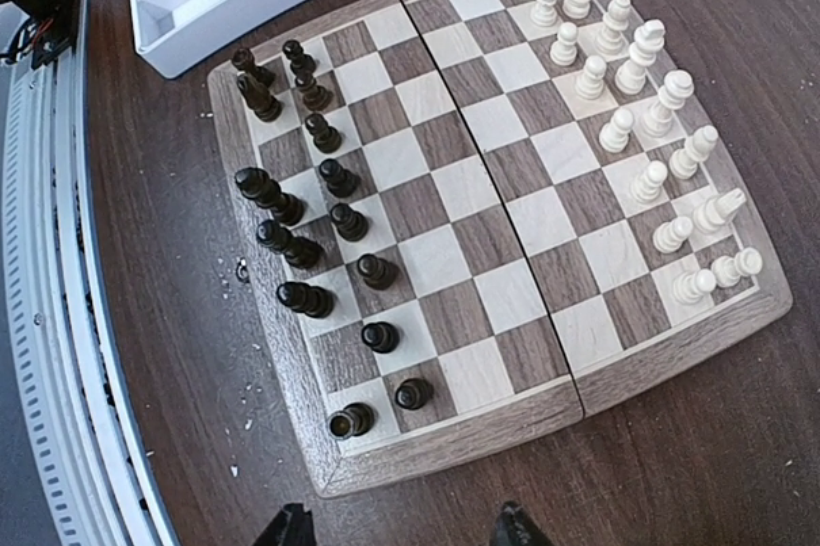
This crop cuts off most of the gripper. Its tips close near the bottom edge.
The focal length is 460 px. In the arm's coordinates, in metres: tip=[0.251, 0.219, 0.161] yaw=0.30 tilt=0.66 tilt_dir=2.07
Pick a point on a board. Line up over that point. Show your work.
Board: pixel (531, 308)
Going straight down, the gripper lands at: (440, 447)
Gap right in the picture ≈ 0.047 m
Gap up in the picture ≈ 0.066 m
Picture right, in the arm's axes = (cos(yaw), sin(yaw)) = (cos(0.30), sin(0.30)) = (0.955, 0.296)
Picture up, in the arm's axes = (-sin(yaw), cos(yaw)) = (-0.296, 0.955)
Move = gap right · picture right + gap up · picture up = 0.047 · (0.955, 0.296) + 0.066 · (-0.296, 0.955) = (0.025, 0.077) m
New position = tip + move = (0.251, 0.219) + (0.025, 0.077) = (0.276, 0.296) m
Length of the move = √(0.025² + 0.077²) = 0.081 m
Already lined up (within 0.02 m)? 0.081 ≥ 0.02, so no
